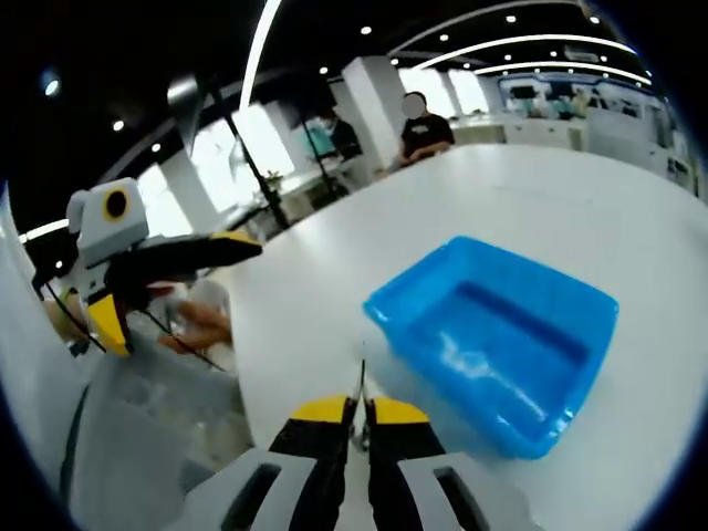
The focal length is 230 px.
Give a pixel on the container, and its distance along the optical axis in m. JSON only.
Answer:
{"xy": [499, 331], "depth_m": 0.171}

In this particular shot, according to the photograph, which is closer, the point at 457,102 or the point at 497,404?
the point at 497,404

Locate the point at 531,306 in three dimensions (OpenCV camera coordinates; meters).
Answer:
(0.149, 0.021, 0.160)

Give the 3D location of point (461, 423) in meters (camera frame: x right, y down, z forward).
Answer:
(0.072, 0.098, 0.130)

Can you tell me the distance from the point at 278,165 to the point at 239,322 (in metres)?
3.901

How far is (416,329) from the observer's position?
0.211 metres

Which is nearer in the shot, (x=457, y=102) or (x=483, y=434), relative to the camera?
(x=483, y=434)

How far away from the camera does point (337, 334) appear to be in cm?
25.2

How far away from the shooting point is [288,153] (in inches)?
136.49

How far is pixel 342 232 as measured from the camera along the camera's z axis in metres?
0.493

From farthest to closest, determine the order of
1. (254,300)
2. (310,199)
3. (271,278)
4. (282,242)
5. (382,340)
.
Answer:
(310,199) → (282,242) → (271,278) → (254,300) → (382,340)

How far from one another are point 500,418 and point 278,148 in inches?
167.96

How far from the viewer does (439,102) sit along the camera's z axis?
12.613ft

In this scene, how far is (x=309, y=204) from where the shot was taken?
2495 mm

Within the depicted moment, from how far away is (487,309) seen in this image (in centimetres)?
19.5

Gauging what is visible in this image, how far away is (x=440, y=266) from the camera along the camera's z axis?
214 millimetres

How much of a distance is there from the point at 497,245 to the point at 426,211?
0.188 m

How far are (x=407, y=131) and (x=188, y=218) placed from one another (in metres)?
3.567
